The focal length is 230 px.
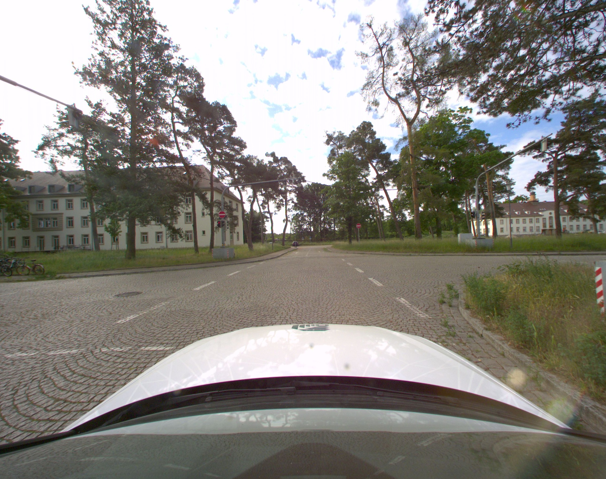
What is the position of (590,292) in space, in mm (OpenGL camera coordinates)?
(3791, -723, -3029)

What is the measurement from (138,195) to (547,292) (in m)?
23.8

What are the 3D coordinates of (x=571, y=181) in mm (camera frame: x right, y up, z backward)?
(26250, 5586, -22553)

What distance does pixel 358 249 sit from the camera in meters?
27.4

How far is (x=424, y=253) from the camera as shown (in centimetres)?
2031

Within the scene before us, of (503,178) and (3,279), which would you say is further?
(503,178)

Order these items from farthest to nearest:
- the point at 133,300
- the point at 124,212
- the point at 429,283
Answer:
the point at 124,212 > the point at 429,283 > the point at 133,300

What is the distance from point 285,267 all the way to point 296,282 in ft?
15.0

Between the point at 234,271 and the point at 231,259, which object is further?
the point at 231,259

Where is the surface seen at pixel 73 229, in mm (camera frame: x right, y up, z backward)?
(-45590, 1728, -44277)

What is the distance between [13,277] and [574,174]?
1769 inches

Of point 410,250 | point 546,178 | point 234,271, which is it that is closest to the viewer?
point 234,271

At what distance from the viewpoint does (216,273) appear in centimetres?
1168

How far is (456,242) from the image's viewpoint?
20207 millimetres

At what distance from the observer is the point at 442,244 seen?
2081 centimetres

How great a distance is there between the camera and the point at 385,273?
31.6 ft

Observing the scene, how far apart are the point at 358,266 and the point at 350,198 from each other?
21.0 meters

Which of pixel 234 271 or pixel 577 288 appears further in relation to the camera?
pixel 234 271

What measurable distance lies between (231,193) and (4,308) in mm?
52625

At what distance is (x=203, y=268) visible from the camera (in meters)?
14.9

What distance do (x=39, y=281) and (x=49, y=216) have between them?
4923 centimetres

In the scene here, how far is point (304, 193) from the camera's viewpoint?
45345mm

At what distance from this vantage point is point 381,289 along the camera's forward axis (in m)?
6.79
